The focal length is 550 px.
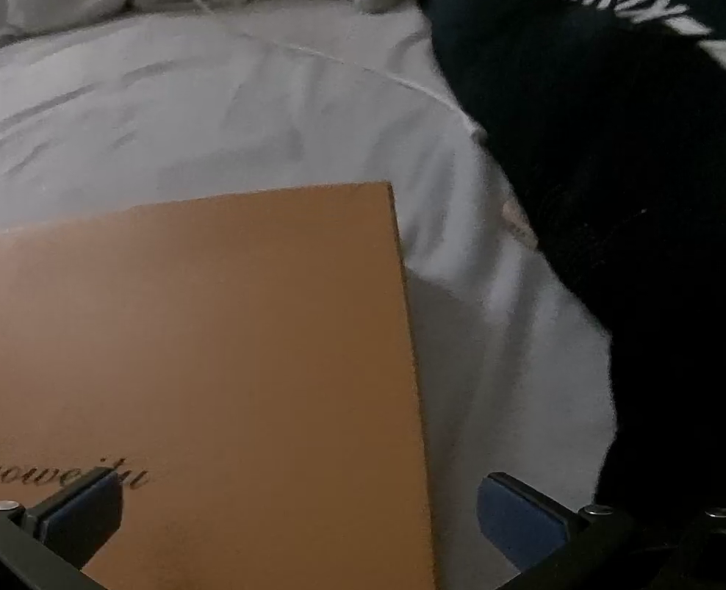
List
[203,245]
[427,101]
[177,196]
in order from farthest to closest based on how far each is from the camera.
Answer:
[427,101] > [177,196] > [203,245]

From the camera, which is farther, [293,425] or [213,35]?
[213,35]

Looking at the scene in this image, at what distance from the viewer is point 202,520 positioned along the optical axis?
0.15m

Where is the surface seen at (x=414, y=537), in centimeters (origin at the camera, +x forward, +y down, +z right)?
(14.3, 6.7, 1.5)

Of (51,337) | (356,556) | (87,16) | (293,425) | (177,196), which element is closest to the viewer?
(356,556)

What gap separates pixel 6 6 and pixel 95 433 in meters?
0.79

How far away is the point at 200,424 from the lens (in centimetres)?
16.6

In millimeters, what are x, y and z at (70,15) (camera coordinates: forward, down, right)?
(602, -392, -379)

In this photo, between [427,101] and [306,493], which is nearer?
[306,493]

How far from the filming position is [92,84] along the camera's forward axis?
46.1 centimetres

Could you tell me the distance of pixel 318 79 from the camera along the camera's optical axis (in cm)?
41.8

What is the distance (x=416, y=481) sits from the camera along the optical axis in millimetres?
154

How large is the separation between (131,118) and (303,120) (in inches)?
5.77

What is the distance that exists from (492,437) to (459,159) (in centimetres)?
17.5

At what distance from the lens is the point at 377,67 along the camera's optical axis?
0.42 metres

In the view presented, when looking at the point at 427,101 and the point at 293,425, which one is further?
the point at 427,101

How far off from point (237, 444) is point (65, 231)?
13.9 centimetres

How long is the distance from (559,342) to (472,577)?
0.359 ft

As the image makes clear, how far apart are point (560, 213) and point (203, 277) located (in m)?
0.17

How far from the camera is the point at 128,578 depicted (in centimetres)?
13.3

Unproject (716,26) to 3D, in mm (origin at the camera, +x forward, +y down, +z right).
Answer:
(183, -119, 157)

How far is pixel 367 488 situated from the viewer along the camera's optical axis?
0.15 meters

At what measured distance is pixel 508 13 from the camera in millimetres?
347
